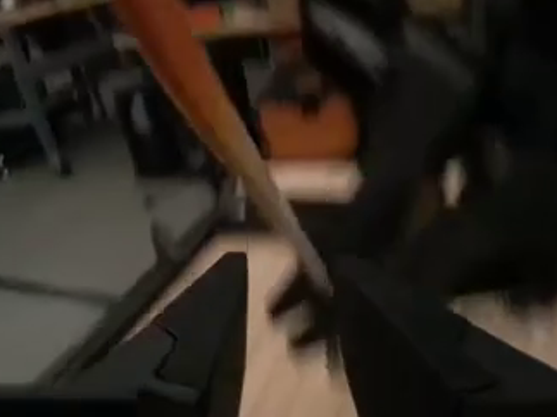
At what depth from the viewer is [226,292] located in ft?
0.280

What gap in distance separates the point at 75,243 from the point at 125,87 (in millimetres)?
944

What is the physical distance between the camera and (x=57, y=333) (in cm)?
200.9

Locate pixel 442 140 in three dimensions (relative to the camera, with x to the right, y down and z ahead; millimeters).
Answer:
(44, -18, 152)

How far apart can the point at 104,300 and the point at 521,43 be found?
2153mm

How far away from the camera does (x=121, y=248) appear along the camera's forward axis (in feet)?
8.178

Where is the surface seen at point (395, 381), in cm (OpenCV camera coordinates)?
(1.6, 2.4, 7.8)

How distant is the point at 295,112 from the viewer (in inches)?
102.72

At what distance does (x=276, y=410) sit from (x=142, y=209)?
2514mm

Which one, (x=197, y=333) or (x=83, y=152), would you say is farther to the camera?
(x=83, y=152)

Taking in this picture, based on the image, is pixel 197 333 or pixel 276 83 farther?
pixel 276 83

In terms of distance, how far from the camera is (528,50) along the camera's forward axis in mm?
154

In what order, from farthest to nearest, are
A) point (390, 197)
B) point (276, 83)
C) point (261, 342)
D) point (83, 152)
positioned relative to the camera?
point (83, 152), point (276, 83), point (261, 342), point (390, 197)

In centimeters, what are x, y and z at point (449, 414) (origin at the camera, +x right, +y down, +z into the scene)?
(1.9, 2.3, 6.4)

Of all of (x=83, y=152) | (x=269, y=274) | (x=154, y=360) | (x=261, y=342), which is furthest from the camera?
(x=83, y=152)

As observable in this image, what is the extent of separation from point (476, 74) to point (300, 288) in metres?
0.077

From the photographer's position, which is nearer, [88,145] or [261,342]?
[261,342]

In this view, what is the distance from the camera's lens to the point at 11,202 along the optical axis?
126.69 inches

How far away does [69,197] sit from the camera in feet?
10.321

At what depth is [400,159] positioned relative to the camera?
15.1cm

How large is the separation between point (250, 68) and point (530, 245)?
10.292 feet

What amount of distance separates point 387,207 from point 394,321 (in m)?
0.074

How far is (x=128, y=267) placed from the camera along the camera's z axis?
2.341 m
